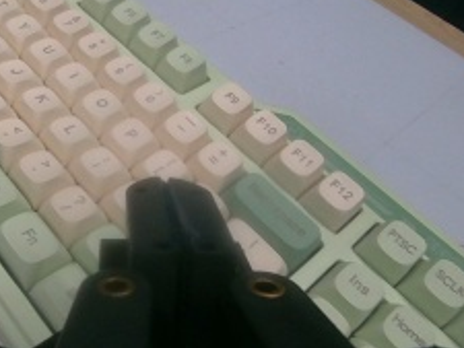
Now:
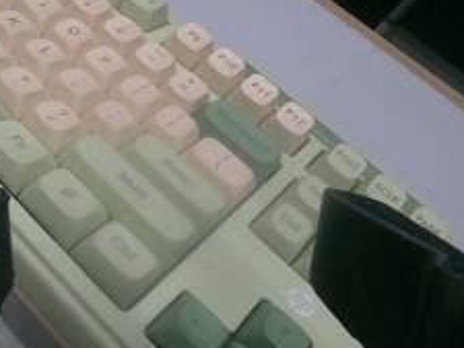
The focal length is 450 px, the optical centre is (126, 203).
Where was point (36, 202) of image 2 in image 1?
[43, 302]
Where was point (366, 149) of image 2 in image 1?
[447, 199]
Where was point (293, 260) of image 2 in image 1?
out of view
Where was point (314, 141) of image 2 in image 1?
[367, 212]
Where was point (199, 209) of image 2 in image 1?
hidden
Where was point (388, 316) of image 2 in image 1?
on the gripper
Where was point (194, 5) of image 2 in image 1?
[252, 39]
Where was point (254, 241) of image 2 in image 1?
hidden
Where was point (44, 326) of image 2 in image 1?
out of view
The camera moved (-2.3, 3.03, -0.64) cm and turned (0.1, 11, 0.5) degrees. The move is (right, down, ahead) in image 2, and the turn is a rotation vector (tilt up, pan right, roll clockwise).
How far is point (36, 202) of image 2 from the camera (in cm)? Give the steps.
Same point in image 1: (43, 302)
Lens distortion: small
With the camera's turn undone = (43, 302) rotated by (-0.1, -11, -0.5) degrees = (-50, 310)
Parallax in y = 310 - 202 = 108 px
Pixels from centre = 310 - 203 = 107 px
Depth = (focal length * move down - pixels from centre * move ahead) / parallax = (450 * 3.03 - 107 * (-0.64)) / 108 = (1363.5 - (-68.48)) / 108 = 1431.98 / 108 = 13.3 cm
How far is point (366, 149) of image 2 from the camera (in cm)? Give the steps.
Same point in image 1: (447, 199)
Lens distortion: small
With the camera's turn undone = (447, 199) rotated by (-0.1, -11, -0.5) degrees = (331, 198)
Parallax in y = 198 - 149 = 49 px
Pixels from centre = 198 - 203 = -5 px
Depth = (focal length * move down - pixels from centre * move ahead) / parallax = (450 * 3.03 - (-5) * (-0.64)) / 49 = (1363.5 - 3.2) / 49 = 1360.3 / 49 = 27.8 cm
